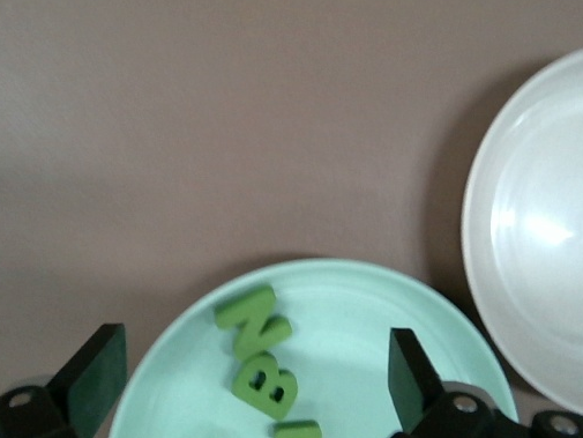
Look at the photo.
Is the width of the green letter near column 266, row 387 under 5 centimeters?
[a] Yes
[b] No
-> [a]
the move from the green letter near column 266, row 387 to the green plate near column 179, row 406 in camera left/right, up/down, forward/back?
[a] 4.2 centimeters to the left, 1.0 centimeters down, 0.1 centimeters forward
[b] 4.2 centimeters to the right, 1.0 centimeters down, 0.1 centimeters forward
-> [a]
